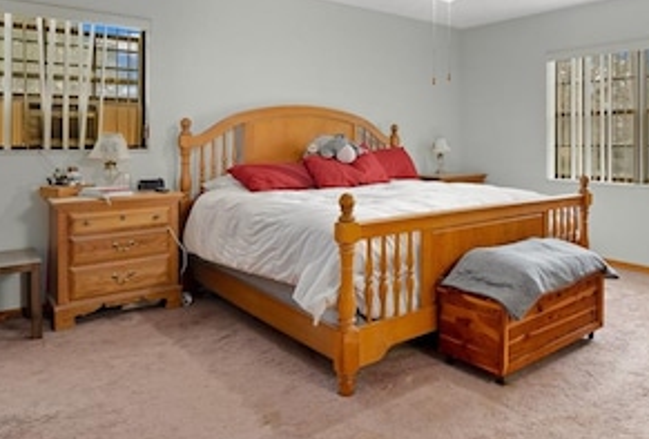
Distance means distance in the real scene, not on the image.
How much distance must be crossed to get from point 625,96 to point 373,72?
2.49 m

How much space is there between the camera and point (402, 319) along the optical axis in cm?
290

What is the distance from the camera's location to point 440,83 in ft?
20.3

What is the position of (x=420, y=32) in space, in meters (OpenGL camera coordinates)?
(1.06, 2.05, -5.93)

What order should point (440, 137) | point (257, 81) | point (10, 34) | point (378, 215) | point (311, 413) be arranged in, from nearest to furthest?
1. point (311, 413)
2. point (378, 215)
3. point (10, 34)
4. point (257, 81)
5. point (440, 137)

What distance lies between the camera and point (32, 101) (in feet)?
14.1

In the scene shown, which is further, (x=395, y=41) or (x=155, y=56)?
(x=395, y=41)

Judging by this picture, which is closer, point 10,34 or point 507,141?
point 10,34

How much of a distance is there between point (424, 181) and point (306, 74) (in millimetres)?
1480

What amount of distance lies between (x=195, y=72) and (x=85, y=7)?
0.85 metres

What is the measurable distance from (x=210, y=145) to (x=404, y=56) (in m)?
2.29

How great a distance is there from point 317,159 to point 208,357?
6.49 ft

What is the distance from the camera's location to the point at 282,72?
17.0 ft

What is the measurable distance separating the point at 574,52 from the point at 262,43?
291 centimetres

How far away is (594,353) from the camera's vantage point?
2.96 metres

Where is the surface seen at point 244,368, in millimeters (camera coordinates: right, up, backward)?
(-361, -747, -3181)

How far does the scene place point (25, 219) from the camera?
4351 millimetres

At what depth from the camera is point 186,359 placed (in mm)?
3383

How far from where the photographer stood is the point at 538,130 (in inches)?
214

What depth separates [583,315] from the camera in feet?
9.79

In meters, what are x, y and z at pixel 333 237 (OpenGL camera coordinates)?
(0.07, -0.07, -2.82)

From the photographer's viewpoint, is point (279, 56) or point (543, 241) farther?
point (279, 56)

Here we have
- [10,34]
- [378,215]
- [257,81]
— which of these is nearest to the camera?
[378,215]
